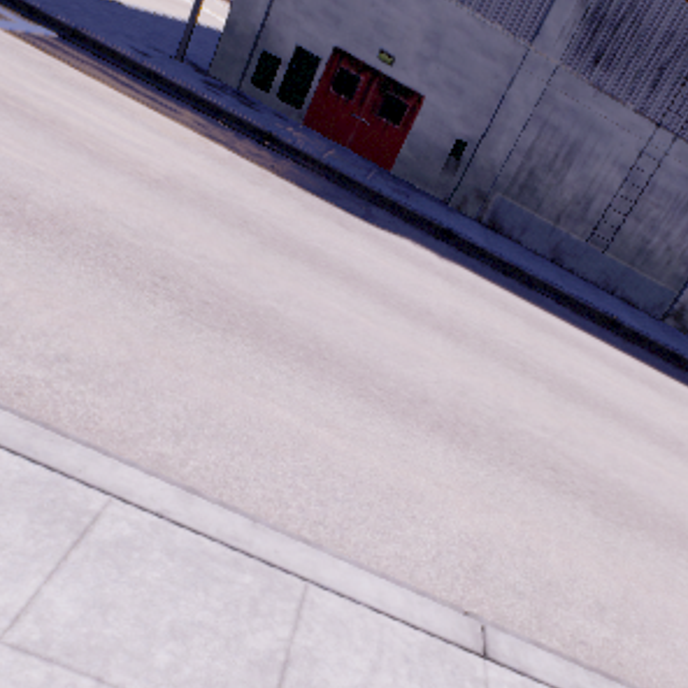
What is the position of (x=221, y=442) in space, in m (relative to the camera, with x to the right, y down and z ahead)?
(-0.95, 0.82, 6.00)

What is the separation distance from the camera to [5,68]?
13.6m

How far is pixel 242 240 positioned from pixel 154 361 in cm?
470

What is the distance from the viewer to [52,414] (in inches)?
212

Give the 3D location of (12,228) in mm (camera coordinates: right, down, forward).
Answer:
(-3242, -1080, 7902)

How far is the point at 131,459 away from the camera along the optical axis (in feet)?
17.4

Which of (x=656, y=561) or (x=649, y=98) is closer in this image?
(x=656, y=561)

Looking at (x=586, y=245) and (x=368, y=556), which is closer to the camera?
(x=368, y=556)

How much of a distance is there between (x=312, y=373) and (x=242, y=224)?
14.9ft

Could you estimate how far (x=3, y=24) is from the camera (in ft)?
55.1

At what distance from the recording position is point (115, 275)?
800 cm

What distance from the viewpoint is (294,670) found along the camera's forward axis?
149 inches

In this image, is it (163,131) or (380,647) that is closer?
(380,647)

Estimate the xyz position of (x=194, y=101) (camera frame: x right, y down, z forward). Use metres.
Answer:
(-3.50, -5.71, 19.14)

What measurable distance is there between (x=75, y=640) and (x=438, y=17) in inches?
862

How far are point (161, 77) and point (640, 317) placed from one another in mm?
14696

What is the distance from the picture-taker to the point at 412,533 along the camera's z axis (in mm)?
6010

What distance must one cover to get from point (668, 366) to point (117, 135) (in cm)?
1385

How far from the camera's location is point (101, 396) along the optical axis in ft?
19.2

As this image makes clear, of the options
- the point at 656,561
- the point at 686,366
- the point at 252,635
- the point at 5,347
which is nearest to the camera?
the point at 252,635

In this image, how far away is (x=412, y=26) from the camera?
22.3 m

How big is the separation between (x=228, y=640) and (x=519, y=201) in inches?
842

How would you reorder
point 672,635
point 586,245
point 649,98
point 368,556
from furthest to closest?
point 586,245
point 649,98
point 672,635
point 368,556
